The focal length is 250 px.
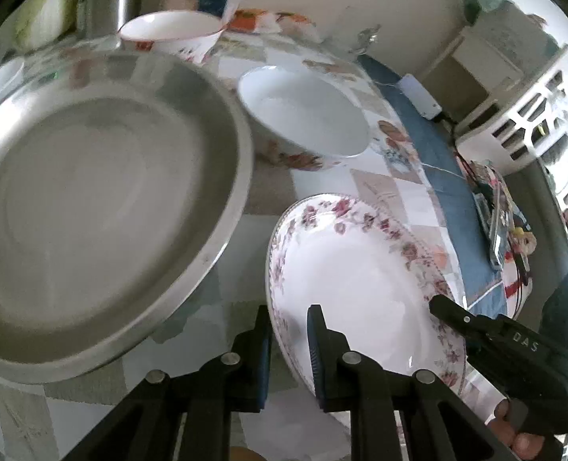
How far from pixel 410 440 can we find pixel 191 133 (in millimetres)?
204

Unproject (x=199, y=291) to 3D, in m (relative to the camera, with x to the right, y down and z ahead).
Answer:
(-0.052, 0.037, 0.141)

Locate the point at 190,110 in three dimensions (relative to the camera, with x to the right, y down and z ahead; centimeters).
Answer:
(-6.7, -8.8, 15.3)

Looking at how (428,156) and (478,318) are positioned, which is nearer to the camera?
(478,318)

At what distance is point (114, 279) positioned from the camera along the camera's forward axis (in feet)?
0.343

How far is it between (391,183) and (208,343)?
9.72 inches

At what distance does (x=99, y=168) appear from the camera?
13.9 cm

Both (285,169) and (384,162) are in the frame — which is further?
(384,162)

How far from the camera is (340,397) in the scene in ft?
0.200

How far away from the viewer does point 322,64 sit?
1.141 ft

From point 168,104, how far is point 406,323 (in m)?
0.261

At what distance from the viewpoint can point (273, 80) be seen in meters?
0.191

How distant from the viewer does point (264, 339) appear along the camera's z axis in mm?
89

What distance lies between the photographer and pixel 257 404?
2.37 inches

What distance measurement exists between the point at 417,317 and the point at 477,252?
9.28 inches

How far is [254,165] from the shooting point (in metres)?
0.198

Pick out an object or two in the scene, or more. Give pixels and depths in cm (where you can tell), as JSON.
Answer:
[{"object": "white rack", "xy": [534, 108]}, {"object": "floral-rimmed plate", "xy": [360, 279], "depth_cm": 17.7}, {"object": "large steel basin", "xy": [89, 200], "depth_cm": 12.8}, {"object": "red-patterned bowl", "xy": [173, 27]}]

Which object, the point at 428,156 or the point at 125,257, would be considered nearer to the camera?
the point at 125,257
